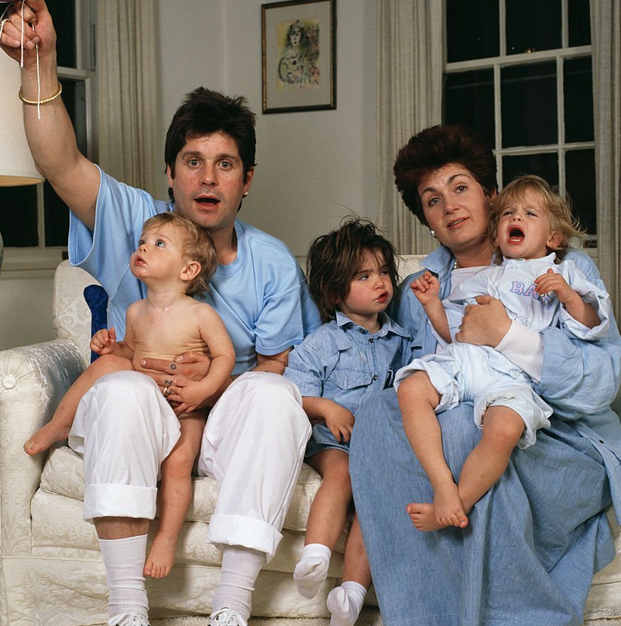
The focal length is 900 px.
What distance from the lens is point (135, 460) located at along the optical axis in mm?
1762

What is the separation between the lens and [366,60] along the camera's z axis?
178 inches

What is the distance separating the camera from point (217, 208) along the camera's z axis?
2.17m

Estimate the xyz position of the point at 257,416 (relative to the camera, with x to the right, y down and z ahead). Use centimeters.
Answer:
(-11, 21, 183)

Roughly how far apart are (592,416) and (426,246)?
7.86 ft

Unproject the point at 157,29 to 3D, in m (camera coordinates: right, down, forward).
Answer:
(-0.76, -1.40, 4.44)

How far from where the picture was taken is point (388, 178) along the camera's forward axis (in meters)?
4.35

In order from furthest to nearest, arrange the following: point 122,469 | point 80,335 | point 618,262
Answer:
1. point 618,262
2. point 80,335
3. point 122,469

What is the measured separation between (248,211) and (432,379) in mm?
3081

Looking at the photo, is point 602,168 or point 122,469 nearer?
point 122,469

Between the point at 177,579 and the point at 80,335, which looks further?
the point at 80,335

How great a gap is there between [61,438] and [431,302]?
0.88 meters

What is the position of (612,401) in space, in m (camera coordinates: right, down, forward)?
(0.67, 0.19, 1.99)

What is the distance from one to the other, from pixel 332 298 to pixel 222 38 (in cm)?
305

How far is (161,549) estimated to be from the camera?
181 centimetres

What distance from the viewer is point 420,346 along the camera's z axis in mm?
2237

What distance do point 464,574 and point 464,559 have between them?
3 centimetres

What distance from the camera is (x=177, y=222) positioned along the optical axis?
209 cm

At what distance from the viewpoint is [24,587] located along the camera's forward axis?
1975mm

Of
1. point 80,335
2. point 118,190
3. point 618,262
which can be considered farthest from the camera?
point 618,262

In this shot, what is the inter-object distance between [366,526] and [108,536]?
0.52 metres

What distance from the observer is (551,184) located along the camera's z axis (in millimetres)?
4253

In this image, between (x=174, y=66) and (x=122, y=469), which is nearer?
(x=122, y=469)
